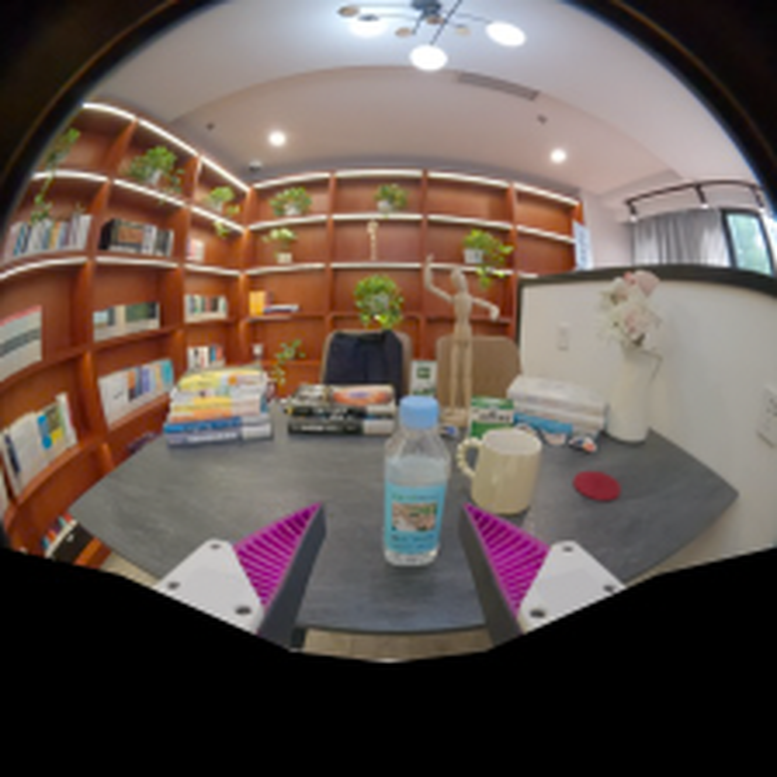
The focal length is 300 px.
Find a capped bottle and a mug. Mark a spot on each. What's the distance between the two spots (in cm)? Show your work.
Capped bottle: pixel (414, 483), depth: about 22.4 cm
Mug: pixel (508, 470), depth: about 32.4 cm
Offset in the image plane: about 12.0 cm
Depth offset = 32.4 - 22.4 = 10.0 cm
Distance = sqrt(offset in the image plane^2 + depth offset^2) = sqrt(12.0^2 + 10.0^2) = 15.6 cm
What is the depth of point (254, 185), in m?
2.149
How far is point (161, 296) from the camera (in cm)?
155.7
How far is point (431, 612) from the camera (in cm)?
19.9
